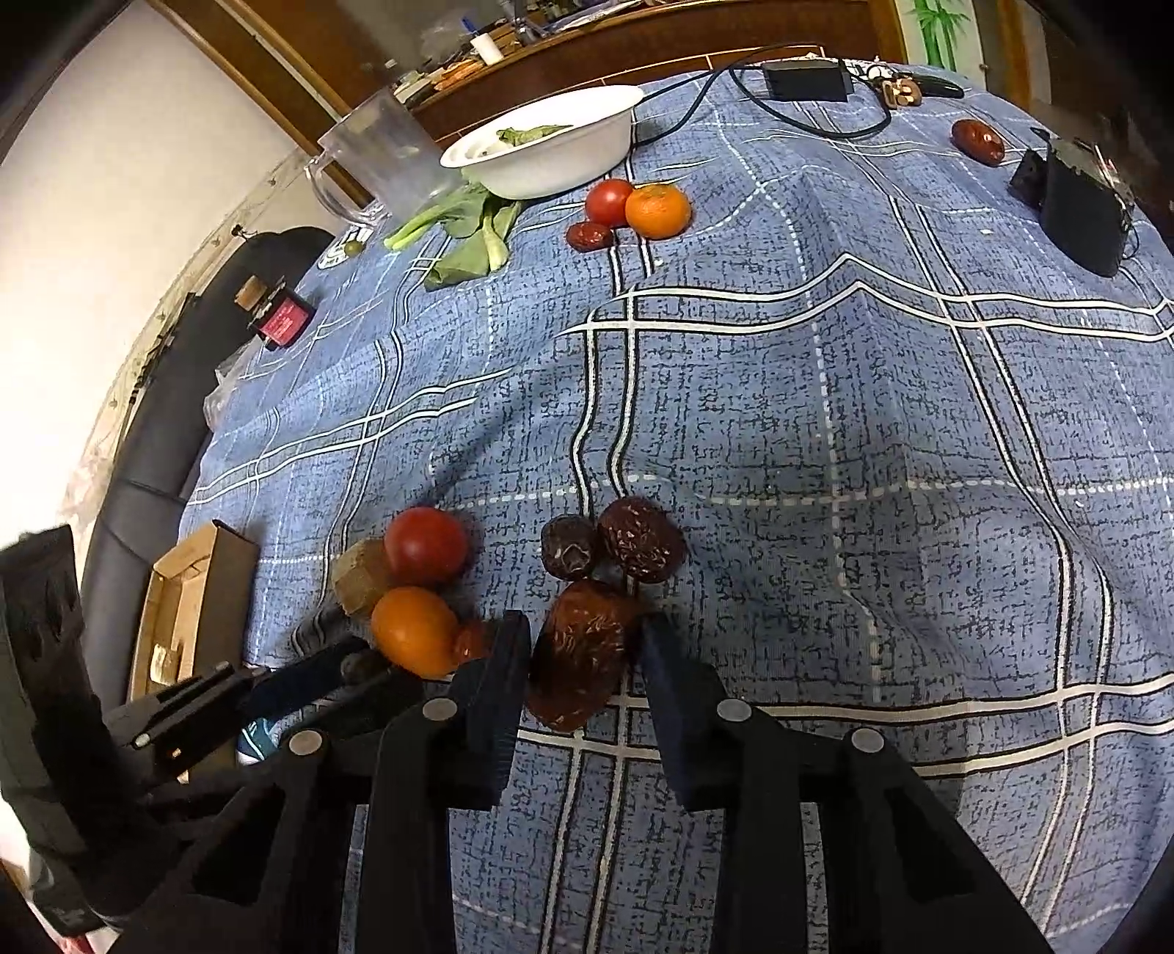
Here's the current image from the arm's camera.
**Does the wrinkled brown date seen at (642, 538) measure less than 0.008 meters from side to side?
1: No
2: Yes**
1

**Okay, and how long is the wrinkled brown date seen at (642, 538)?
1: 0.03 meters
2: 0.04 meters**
1

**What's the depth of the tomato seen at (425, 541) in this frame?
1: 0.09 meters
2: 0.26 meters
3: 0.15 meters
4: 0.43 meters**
3

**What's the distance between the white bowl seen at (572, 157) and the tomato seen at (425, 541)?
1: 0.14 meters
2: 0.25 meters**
2

